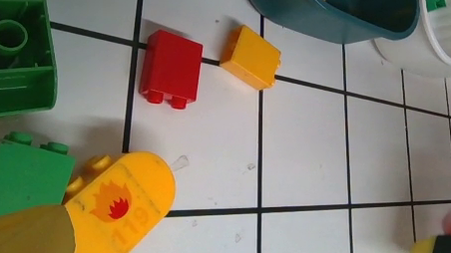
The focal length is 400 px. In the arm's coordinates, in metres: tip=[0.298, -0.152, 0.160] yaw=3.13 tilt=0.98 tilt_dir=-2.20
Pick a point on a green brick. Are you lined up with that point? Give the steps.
Green brick: pixel (24, 176)
Where the gripper would land, going straight down: (95, 210)
Error right in the image ≈ -0.031 m
Error up in the image ≈ 0.014 m
Image right, in the arm's axes = (cos(yaw), sin(yaw)) = (cos(3.13), sin(3.13)) = (-1.000, 0.012)
Image up, in the arm's axes = (-sin(yaw), cos(yaw)) = (-0.012, -1.000)
Move = error right × image right + error up × image up = -0.031 × (-1.000, 0.012) + 0.014 × (-0.012, -1.000) = (0.031, -0.014) m
Target = tip + move = (0.298, -0.152) + (0.031, -0.014) = (0.329, -0.166) m
Length of the move = √(0.031² + (-0.014)²) = 0.034 m
Lined up (within 0.02 m)? 0.034 ≥ 0.02, so no
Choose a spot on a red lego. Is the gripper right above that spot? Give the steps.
Red lego: pixel (170, 75)
Where the gripper would land, going straight down: (95, 210)
Error right in the image ≈ 0.039 m
Error up in the image ≈ 0.076 m
Image right, in the arm's axes = (cos(yaw), sin(yaw)) = (cos(3.13), sin(3.13)) = (-1.000, 0.012)
Image up, in the arm's axes = (-sin(yaw), cos(yaw)) = (-0.012, -1.000)
Move = error right × image right + error up × image up = 0.039 × (-1.000, 0.012) + 0.076 × (-0.012, -1.000) = (-0.040, -0.076) m
Target = tip + move = (0.298, -0.152) + (-0.040, -0.076) = (0.258, -0.228) m
Length of the move = √((-0.040)² + (-0.076)²) = 0.086 m
Lined up (within 0.02 m)? 0.086 ≥ 0.02, so no
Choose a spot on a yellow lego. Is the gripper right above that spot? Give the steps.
Yellow lego: pixel (249, 57)
Where the gripper would land, going straight down: (95, 210)
Error right in the image ≈ 0.099 m
Error up in the image ≈ 0.101 m
Image right, in the arm's axes = (cos(yaw), sin(yaw)) = (cos(3.13), sin(3.13)) = (-1.000, 0.012)
Image up, in the arm's axes = (-sin(yaw), cos(yaw)) = (-0.012, -1.000)
Move = error right × image right + error up × image up = 0.099 × (-1.000, 0.012) + 0.101 × (-0.012, -1.000) = (-0.100, -0.100) m
Target = tip + move = (0.298, -0.152) + (-0.100, -0.100) = (0.198, -0.252) m
Length of the move = √((-0.100)² + (-0.100)²) = 0.141 m
Lined up (within 0.02 m)? 0.141 ≥ 0.02, so no
